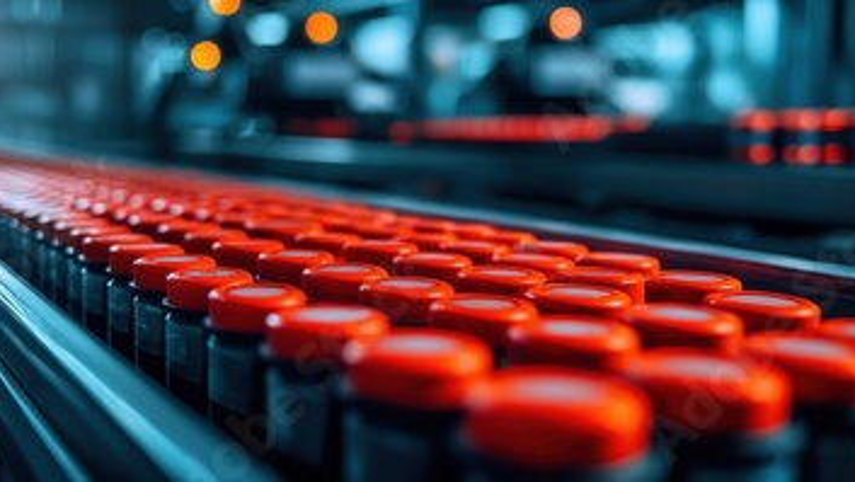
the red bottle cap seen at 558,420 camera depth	0.25 m
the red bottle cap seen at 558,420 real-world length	0.03 m
